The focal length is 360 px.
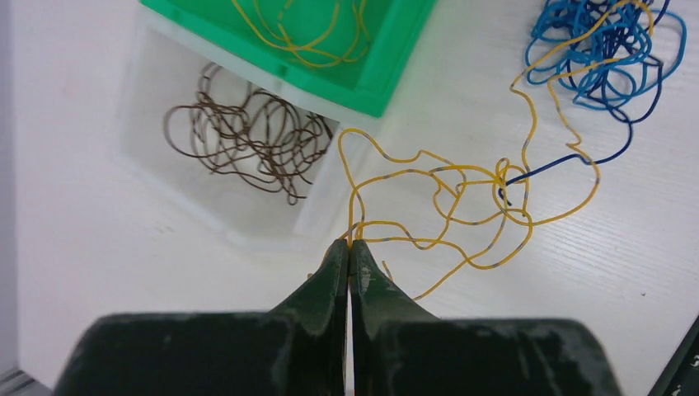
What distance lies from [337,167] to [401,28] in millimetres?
103

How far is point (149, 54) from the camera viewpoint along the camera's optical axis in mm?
263

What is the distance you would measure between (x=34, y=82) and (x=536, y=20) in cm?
52.5

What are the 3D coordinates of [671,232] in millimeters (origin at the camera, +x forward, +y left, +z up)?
(234, -210, -22)

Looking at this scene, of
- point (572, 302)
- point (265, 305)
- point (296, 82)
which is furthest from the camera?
point (265, 305)

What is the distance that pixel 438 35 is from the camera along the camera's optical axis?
0.843 feet

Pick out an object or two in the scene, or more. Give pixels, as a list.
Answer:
- yellow-orange cable (502, 188)
- yellow cable (330, 29)
- brown cable (247, 136)
- clear tray (205, 207)

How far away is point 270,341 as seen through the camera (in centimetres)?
3.2

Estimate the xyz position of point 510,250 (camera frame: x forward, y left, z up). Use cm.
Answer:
(27.0, -11.8, -3.9)

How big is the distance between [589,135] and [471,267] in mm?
126

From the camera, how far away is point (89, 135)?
0.397 meters

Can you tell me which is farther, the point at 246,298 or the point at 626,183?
the point at 246,298

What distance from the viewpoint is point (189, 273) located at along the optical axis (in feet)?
1.267

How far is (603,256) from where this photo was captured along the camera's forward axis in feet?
0.819

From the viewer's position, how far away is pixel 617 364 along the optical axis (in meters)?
0.261

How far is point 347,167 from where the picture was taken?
267mm

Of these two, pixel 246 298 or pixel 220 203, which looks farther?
pixel 246 298

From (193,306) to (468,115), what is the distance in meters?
0.346
